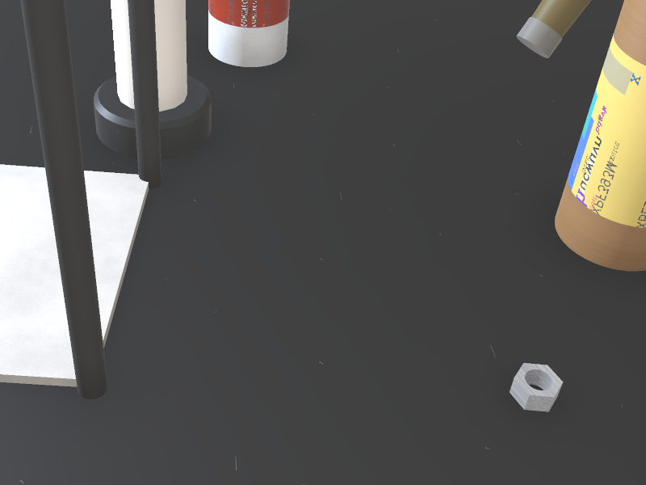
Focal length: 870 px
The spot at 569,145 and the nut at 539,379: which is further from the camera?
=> the spot at 569,145
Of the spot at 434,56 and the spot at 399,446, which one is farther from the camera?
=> the spot at 434,56
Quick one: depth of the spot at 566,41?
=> 918 millimeters
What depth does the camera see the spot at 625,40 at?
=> 551 millimeters
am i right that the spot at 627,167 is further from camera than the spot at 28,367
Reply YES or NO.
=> YES
